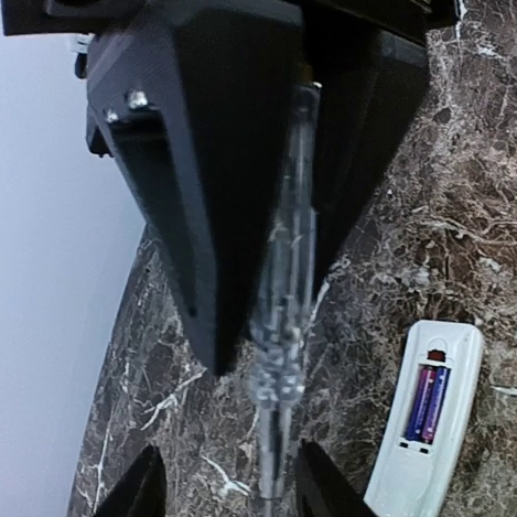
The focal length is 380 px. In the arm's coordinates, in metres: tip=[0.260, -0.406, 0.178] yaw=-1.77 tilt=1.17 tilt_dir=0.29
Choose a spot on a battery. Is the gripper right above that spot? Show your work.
Battery: at (443, 374)
Spot straight below the gripper: (423, 441)
Error right in the image: about 0.017 m
Error up in the image: about 0.036 m
Image right, in the arm's axes = (cos(yaw), sin(yaw)) = (cos(-1.77), sin(-1.77)) = (-0.198, -0.980)
Image up, in the arm's axes = (-sin(yaw), cos(yaw)) = (0.980, -0.198)
Move = error right * image right + error up * image up = 0.017 * (-0.198, -0.980) + 0.036 * (0.980, -0.198) = (0.032, -0.024) m
Goal = tip + move = (0.260, -0.406) + (0.032, -0.024) = (0.292, -0.430) m
Length of the move = sqrt(0.032^2 + (-0.024)^2) = 0.040 m
Lined up (within 0.02 m)? 0.040 >= 0.02, so no
